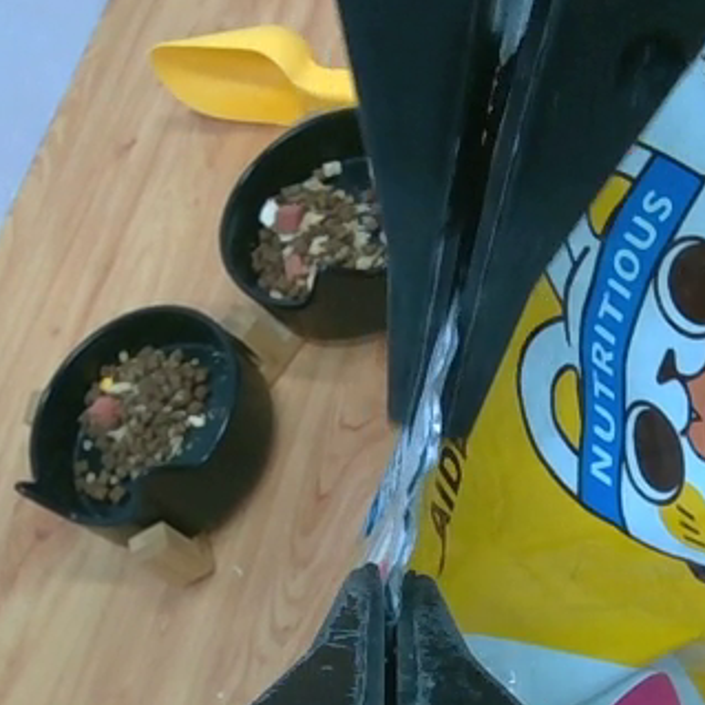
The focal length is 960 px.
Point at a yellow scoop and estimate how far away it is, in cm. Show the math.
Location: (244, 76)
Opposite edges: (245, 30), (260, 122)
Apparent size = √((260 - 245)² + (122 - 30)²) = 93 px
True size ≈ 5.7 cm
Distance from the camera = focal length · true size / apparent size = 960 · 5.7 / 93 = 58.8 cm
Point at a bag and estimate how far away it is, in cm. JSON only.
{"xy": [648, 500], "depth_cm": 22.3}
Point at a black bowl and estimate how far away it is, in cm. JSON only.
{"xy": [186, 496], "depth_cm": 47.0}
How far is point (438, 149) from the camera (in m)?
0.12
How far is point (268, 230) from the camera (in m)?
0.53
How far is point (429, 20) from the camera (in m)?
0.11
